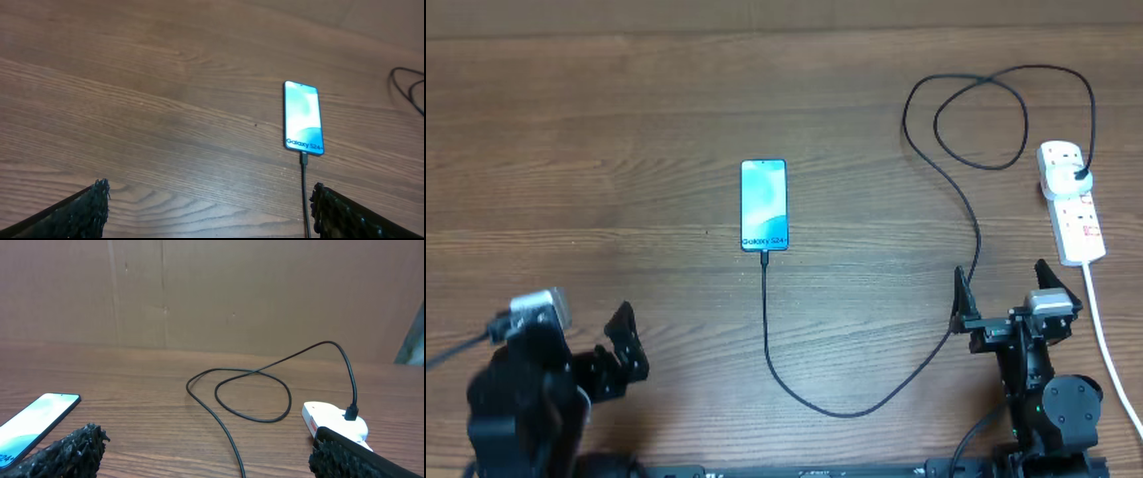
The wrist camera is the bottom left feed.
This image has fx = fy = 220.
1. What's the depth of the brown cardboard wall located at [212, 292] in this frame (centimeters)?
About 57.3 cm
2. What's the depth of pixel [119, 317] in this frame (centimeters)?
About 62.0 cm
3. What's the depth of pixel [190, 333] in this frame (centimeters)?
About 62.3 cm
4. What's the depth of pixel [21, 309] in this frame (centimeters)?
About 63.1 cm
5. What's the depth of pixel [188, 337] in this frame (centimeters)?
About 62.8 cm
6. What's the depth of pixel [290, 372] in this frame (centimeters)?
About 53.9 cm
